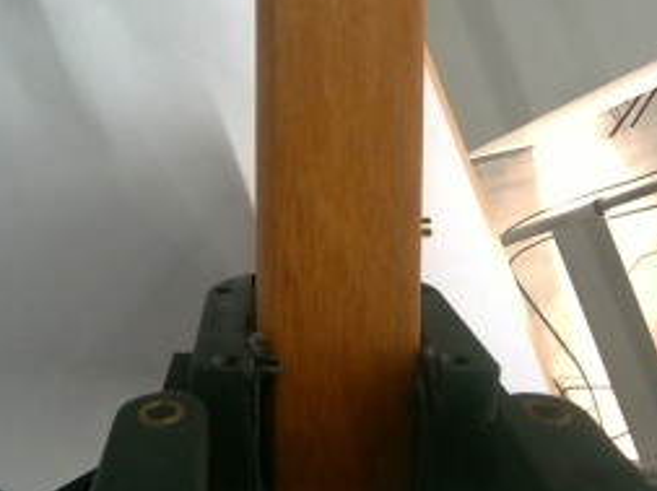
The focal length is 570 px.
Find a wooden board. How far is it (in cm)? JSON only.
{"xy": [338, 24], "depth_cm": 8.1}
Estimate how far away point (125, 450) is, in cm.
6.6
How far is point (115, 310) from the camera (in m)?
0.20
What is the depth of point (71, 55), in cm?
21.8
